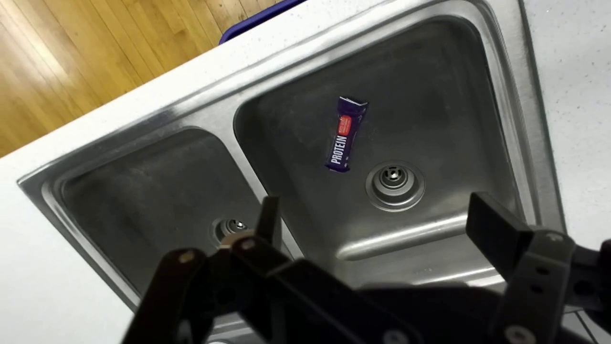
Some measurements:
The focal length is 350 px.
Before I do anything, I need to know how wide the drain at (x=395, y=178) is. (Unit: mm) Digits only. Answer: 109
